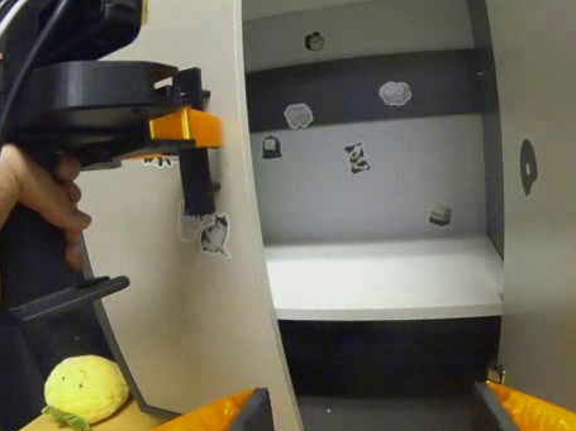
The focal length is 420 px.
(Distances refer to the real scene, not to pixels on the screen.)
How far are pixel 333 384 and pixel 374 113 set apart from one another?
0.413 m

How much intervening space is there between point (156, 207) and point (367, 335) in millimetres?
389

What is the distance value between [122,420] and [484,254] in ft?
1.973

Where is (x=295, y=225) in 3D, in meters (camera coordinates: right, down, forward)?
(0.011, 0.017, 0.596)

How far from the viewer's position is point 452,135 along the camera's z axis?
494 millimetres

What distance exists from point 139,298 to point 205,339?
80 millimetres

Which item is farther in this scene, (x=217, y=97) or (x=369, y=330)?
(x=369, y=330)

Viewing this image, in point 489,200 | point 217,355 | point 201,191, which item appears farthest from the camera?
point 489,200

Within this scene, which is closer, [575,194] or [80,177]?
[575,194]

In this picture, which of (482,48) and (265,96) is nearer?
(482,48)

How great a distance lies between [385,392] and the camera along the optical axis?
1.464 ft

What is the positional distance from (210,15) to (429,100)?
32.9cm

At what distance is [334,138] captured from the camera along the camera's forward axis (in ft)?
1.799

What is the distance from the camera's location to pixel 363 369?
1.634 ft

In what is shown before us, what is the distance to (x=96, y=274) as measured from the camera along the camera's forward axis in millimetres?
393

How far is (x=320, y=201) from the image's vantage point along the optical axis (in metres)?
0.576

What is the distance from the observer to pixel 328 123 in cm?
54.6

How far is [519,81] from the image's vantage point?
0.205 metres

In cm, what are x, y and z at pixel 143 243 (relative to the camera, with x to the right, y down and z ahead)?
(-13.5, 2.9, 36.0)

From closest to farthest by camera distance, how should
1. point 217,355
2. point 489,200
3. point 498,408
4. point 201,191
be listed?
1. point 498,408
2. point 201,191
3. point 217,355
4. point 489,200

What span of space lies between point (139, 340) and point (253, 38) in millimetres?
487

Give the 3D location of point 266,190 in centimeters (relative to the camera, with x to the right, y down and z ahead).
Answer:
(-3.2, -4.2, 59.7)

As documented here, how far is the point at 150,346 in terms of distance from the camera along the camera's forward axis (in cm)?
39.9
